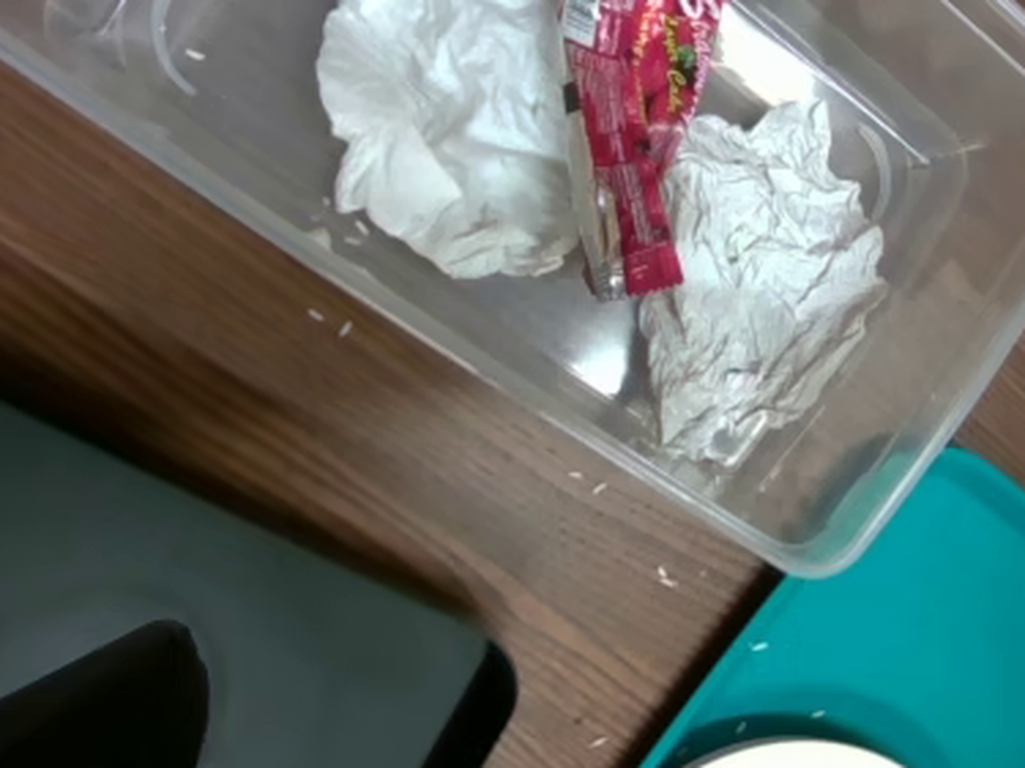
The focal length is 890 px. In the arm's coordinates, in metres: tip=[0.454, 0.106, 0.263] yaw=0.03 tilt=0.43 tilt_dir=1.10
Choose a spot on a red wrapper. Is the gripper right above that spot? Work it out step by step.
Red wrapper: pixel (643, 1)
Going straight down, the gripper lands at: (484, 390)
Gap right in the picture: about 0.055 m
Gap up in the picture: about 0.146 m
Picture right, in the arm's axes = (cos(yaw), sin(yaw)) = (cos(0.03), sin(0.03)) = (1.000, 0.030)
Picture up, in the arm's axes = (-sin(yaw), cos(yaw)) = (-0.030, 1.000)
Move = gap right * picture right + gap up * picture up = 0.055 * (1.000, 0.030) + 0.146 * (-0.030, 1.000) = (0.051, 0.148) m
New position = tip + move = (0.454, 0.106) + (0.051, 0.148) = (0.505, 0.254) m
Distance to move = sqrt(0.051^2 + 0.148^2) = 0.157 m
Lined up (within 0.02 m)? 0.157 >= 0.02, so no
